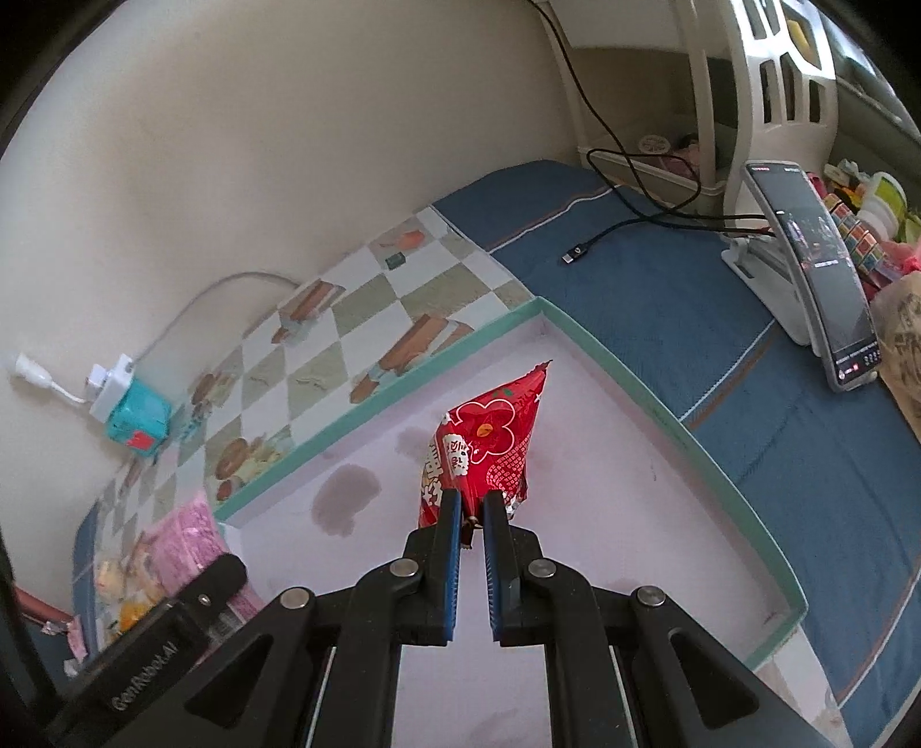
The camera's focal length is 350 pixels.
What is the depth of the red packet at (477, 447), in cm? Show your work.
Real size: about 3.9 cm
Endpoints: (433, 439), (526, 456)
Apparent size = sqrt((526 - 433)^2 + (456 - 439)^2) = 95 px
Depth = focal length * real size / apparent size = 350 * 3.9 / 95 = 14.4 cm
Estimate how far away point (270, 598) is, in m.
0.193
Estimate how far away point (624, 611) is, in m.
0.065
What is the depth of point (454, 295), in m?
0.284
